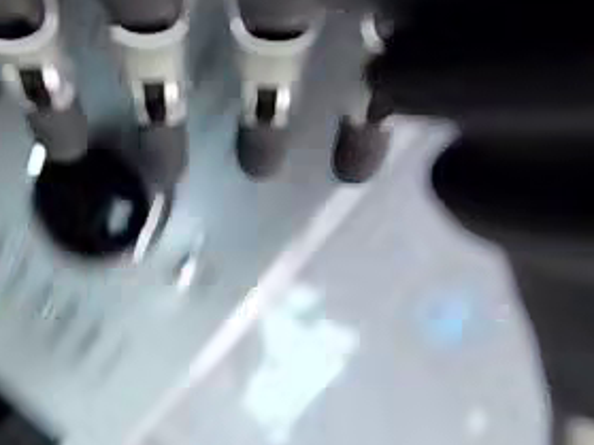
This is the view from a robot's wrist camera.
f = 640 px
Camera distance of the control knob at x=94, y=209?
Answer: 8 inches.
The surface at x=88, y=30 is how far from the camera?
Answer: The depth is 8 inches.
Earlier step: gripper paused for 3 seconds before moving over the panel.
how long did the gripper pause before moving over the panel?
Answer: It paused for 3 seconds.
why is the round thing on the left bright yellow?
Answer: It isn't yellow, the round thing on the left is black.
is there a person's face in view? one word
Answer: No
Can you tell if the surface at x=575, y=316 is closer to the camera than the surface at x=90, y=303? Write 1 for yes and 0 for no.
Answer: 1
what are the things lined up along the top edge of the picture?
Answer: They're the fingers of the robot's gripper, with pale joints and dark tips.
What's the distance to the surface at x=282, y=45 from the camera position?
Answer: Estimated at 7 inches.
